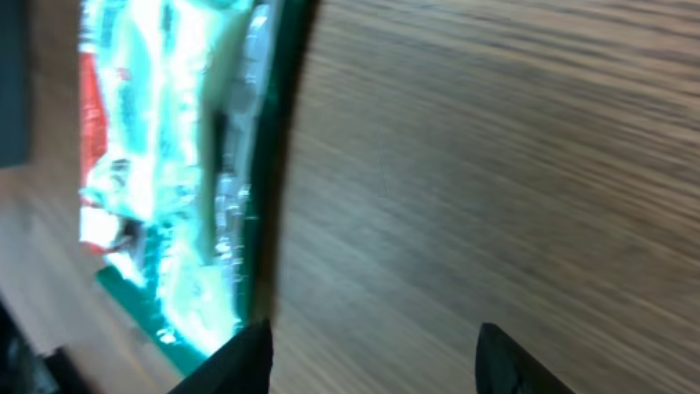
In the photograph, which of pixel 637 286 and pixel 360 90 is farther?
pixel 360 90

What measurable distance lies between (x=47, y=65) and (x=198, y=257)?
9.25 inches

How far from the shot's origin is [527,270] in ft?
0.42

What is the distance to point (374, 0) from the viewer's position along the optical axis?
0.473 ft

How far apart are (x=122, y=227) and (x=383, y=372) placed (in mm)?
165

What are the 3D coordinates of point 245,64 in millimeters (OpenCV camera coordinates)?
(-39, -50, 169)

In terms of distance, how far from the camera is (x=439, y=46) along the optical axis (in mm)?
132

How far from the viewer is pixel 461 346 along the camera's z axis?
147 millimetres

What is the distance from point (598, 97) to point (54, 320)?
19.44 inches

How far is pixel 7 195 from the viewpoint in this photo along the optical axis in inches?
18.56

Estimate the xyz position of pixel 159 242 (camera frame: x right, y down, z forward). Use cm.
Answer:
(-10.0, 2.4, 24.4)

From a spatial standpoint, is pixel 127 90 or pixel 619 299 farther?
pixel 127 90

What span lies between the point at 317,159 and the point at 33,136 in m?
0.33

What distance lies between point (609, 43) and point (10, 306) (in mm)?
654

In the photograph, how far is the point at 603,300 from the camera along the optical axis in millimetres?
115

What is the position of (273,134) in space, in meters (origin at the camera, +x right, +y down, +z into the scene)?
(-0.031, -0.025, 0.182)

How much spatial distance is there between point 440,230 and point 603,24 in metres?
0.07

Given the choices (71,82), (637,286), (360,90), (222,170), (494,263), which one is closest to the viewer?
(637,286)

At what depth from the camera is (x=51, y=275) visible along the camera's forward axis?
0.42 metres

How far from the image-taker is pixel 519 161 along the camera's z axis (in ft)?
0.40

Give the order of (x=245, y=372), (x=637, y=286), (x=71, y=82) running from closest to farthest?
(x=245, y=372)
(x=637, y=286)
(x=71, y=82)

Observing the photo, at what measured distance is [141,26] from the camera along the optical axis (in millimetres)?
175

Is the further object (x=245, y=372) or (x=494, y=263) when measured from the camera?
(x=494, y=263)
